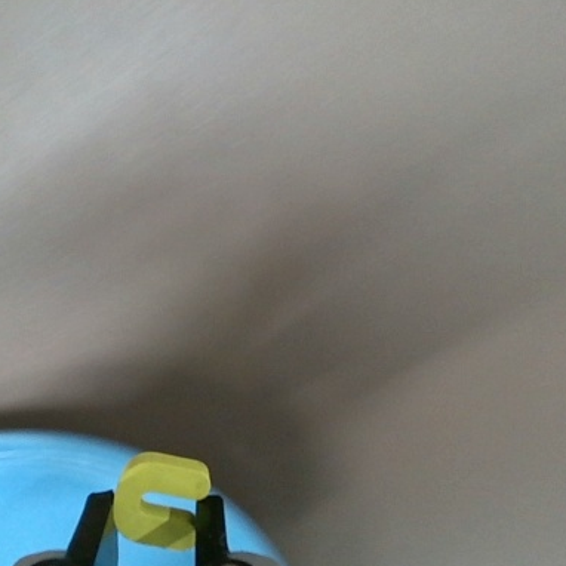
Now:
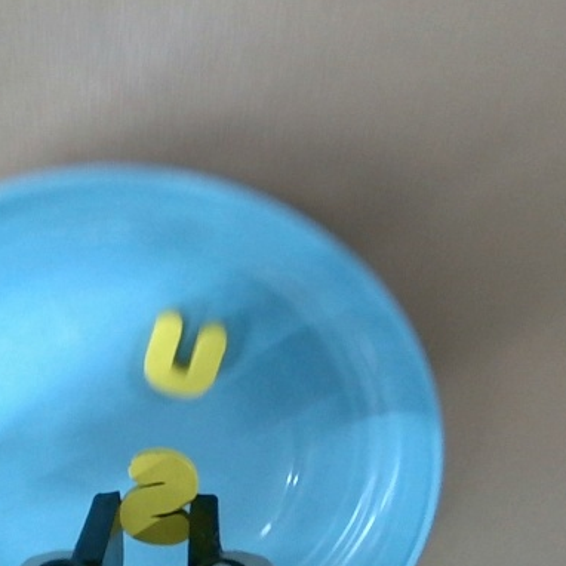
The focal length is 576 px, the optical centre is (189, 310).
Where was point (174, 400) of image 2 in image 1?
out of view
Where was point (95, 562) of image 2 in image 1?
on the gripper
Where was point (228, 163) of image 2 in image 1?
[108, 396]
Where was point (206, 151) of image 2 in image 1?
[89, 388]
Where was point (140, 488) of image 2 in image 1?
moved
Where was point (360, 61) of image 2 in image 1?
[214, 313]
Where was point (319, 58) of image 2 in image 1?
[179, 312]
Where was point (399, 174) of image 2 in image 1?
[256, 397]
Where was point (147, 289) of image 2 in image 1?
[42, 504]
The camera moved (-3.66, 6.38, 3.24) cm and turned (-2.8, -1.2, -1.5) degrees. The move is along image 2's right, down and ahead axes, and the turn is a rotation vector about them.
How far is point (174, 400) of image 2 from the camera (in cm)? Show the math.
Same point in image 1: out of view, so can't triangulate
Estimated depth ~ 18.8 cm
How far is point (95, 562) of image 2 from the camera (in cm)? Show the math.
Same point in image 1: it moves with the camera, so can't triangulate
Estimated depth ~ 12.6 cm
